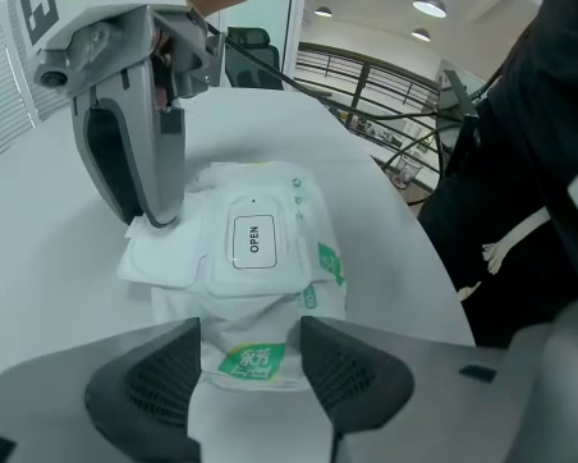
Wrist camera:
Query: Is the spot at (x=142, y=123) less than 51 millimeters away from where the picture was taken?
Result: nope
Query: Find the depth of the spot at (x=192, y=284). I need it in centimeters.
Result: 12.2
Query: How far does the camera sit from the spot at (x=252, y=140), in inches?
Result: 13.0
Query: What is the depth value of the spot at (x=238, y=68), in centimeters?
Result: 110.4
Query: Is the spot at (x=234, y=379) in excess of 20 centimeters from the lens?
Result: nope
